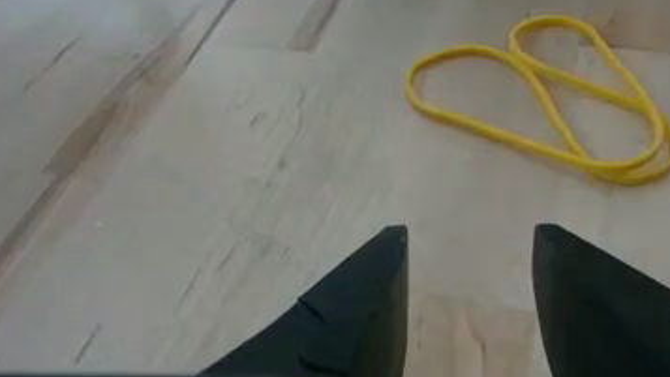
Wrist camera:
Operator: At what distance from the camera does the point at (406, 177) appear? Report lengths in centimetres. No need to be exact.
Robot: Somewhere near 16 cm.
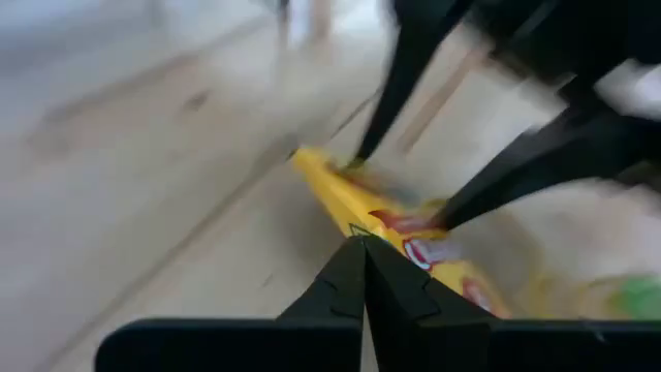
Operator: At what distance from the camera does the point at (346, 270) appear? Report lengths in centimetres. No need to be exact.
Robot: Somewhere near 8 cm.
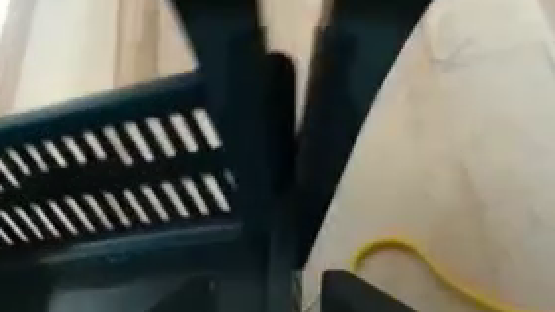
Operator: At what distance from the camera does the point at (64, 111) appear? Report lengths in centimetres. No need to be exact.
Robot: Somewhere near 17 cm.
